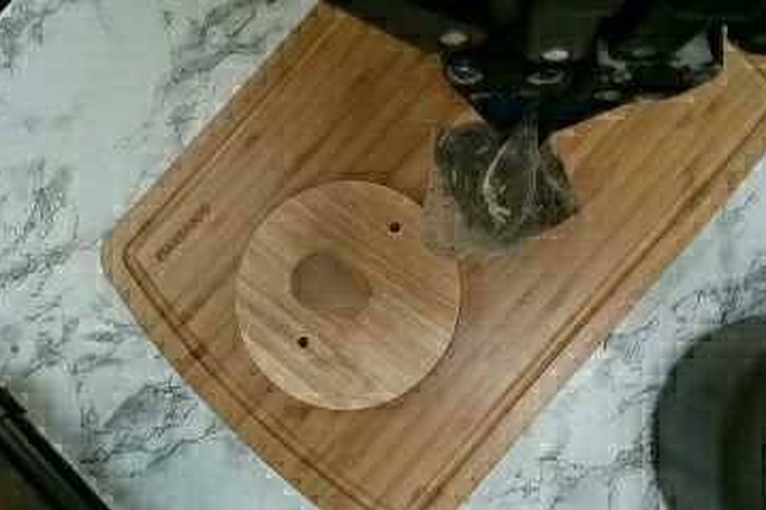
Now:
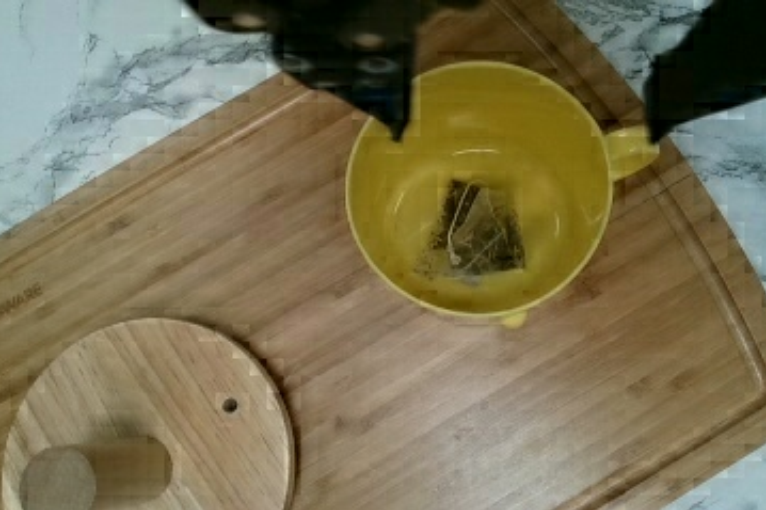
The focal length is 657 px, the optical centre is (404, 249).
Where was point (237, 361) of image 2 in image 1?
[389, 196]
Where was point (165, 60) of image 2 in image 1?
[233, 12]
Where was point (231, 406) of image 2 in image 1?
[395, 227]
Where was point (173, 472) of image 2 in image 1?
[370, 286]
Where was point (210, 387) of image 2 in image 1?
[375, 220]
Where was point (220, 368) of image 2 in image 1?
[378, 204]
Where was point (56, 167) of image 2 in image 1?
[176, 121]
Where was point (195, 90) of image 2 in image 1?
[266, 27]
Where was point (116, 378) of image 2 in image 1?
[302, 237]
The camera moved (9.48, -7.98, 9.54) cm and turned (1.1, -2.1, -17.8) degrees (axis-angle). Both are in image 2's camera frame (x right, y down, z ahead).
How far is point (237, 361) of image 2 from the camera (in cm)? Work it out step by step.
Same point in image 1: (389, 196)
Lens distortion: small
Corrected for the turn = (389, 196) rotated by (-1.1, 2.1, 17.8) degrees = (428, 210)
Parallax in x = 428 - 237 = 191 px
Pixels from centre = 428 - 404 = 24 px
Depth = (focal length · move right - pixels from centre · move ahead) / parallax = (657 · 9.48 - 24 · 9.54) / 191 = (6228.36 - 228.96) / 191 = 5999.4 / 191 = 31.4 cm
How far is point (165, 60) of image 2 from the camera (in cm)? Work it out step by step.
Same point in image 1: (233, 12)
Lens distortion: small
Corrected for the turn = (233, 12) rotated by (-1.1, 2.1, 17.8) degrees = (337, -9)
Parallax in x = 337 - 165 = 172 px
Pixels from centre = 337 - 404 = -67 px
Depth = (focal length · move right - pixels from centre · move ahead) / parallax = (657 · 9.48 - (-67) · 9.54) / 172 = (6228.36 - (-639.18)) / 172 = 6867.54 / 172 = 39.9 cm
